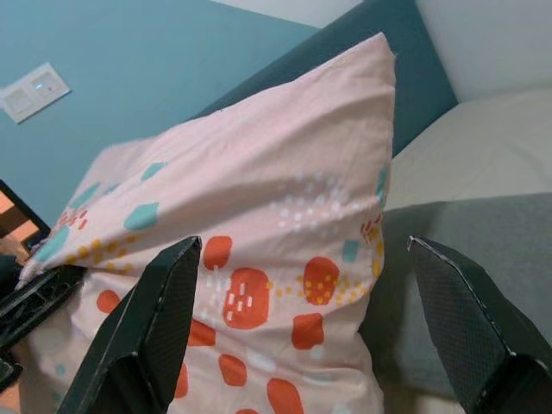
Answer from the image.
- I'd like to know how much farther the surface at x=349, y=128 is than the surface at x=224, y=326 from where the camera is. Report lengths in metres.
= 0.053
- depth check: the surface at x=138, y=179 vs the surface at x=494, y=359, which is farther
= surface at x=138, y=179
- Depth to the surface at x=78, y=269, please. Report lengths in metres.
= 0.255
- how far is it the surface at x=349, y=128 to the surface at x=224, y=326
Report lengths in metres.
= 0.196
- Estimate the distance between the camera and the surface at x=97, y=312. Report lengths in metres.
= 0.247
